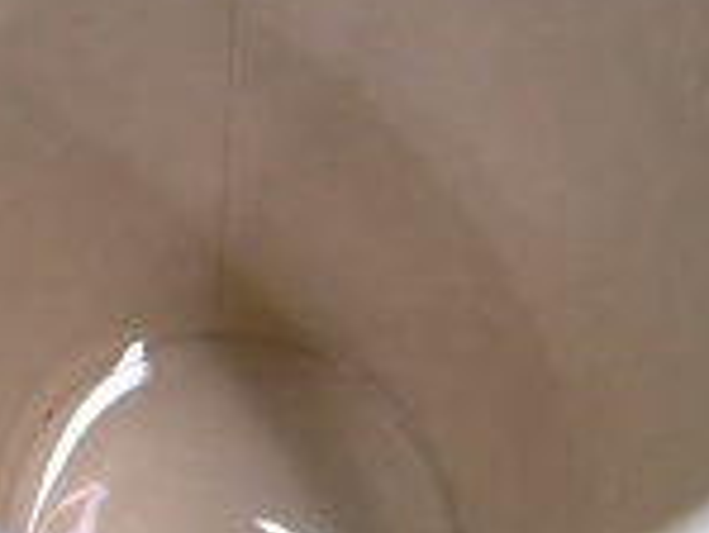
Which of these two is further from the camera: pixel (549,59), the cup located at (287,211)?
A: pixel (549,59) B: the cup located at (287,211)
B

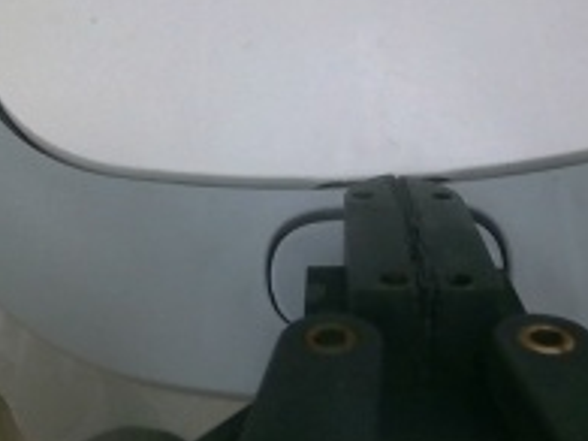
Which of these two is further from the camera: pixel (179,294), pixel (381,264)?
A: pixel (381,264) B: pixel (179,294)
B

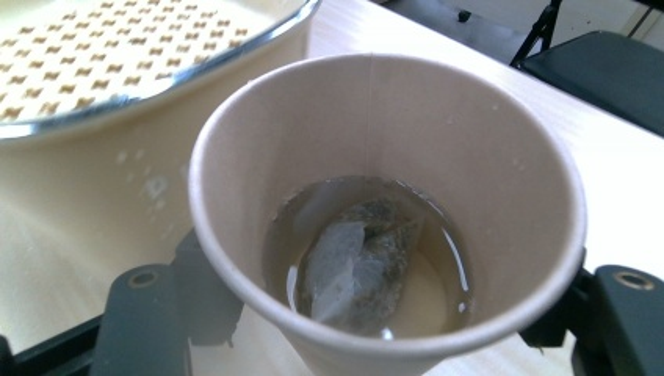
Which of these two is further from the camera: pixel (511,19), pixel (176,68)?
A: pixel (511,19) B: pixel (176,68)
A

